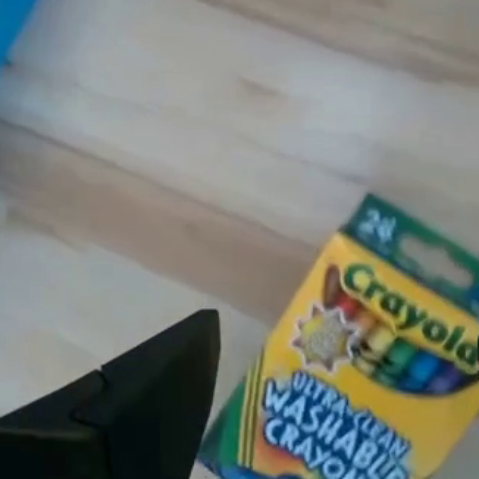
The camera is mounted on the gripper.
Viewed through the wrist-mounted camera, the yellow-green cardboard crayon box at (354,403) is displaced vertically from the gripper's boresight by 5 cm down.
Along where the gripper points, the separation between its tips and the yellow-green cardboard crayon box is 4 cm.
